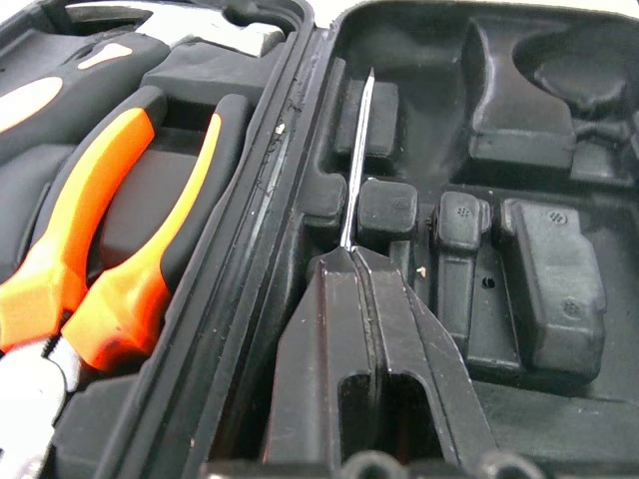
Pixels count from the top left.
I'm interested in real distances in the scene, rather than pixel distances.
straight-line distance pixel (x=197, y=337) to pixel (x=449, y=28)	174 mm
distance from camera to pixel (x=342, y=221)	119 mm
spatial distance pixel (x=194, y=262) to pixel (x=396, y=341)	57 mm
